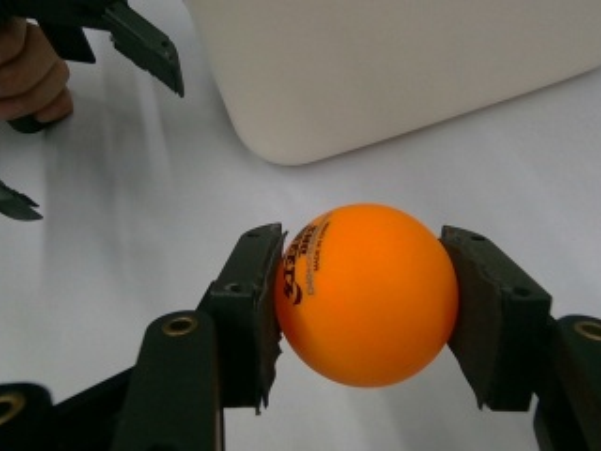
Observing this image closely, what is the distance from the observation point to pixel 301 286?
6.9 centimetres

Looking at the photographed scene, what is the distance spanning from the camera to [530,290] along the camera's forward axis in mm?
63

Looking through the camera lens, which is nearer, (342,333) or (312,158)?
(342,333)

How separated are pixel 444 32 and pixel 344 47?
1.81 inches

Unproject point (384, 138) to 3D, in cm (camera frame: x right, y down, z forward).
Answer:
(4.7, -4.9, 22.7)

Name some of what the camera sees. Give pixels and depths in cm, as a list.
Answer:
- ball (365,292): 6.6 cm

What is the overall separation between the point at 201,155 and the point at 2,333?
0.438 ft

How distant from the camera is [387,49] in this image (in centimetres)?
17.2

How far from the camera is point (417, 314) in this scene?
0.07 meters

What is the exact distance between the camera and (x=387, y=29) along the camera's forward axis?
0.16m

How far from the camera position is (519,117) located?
23.7 cm

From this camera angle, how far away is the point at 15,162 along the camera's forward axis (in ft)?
0.84

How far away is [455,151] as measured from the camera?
229 mm

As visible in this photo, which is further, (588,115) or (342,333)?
(588,115)

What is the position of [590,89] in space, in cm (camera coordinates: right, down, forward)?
(18.0, -8.4, 24.2)

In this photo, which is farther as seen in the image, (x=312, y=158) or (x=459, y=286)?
(x=312, y=158)

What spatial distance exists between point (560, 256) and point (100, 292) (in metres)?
0.23

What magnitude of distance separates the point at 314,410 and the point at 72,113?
0.777ft
